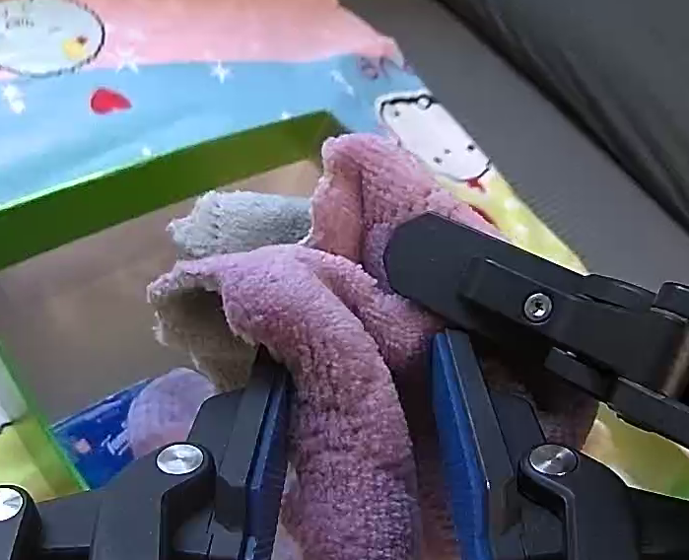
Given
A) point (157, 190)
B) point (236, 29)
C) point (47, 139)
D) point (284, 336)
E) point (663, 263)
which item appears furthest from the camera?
point (663, 263)

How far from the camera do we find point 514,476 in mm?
79

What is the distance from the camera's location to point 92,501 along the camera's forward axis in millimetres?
78

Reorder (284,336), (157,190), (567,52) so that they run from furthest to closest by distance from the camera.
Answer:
(567,52), (157,190), (284,336)

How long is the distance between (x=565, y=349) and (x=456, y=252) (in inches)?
1.37

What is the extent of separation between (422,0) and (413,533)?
2.357ft

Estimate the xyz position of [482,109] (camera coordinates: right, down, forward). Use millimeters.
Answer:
(134, -163, 562)

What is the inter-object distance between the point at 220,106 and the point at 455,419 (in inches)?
13.15

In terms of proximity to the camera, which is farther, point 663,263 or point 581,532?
point 663,263

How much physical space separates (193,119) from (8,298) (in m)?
0.180

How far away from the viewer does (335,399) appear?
11.5 centimetres

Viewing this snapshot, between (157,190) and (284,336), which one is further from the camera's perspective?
(157,190)

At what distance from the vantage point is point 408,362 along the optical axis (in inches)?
4.89

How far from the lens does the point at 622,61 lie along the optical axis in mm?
589

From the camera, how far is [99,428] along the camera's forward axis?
0.204 meters

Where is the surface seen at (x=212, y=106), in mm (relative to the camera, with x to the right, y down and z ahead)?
(-87, -111, 378)

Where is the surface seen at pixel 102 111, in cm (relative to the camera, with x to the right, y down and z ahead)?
(-14.8, -9.7, 33.6)

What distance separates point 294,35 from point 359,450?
441 millimetres

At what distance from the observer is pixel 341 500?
0.114m

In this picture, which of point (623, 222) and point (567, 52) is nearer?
point (623, 222)

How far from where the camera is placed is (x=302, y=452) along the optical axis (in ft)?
0.380

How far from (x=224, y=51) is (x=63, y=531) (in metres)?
0.411

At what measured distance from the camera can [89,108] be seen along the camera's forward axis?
33.3cm
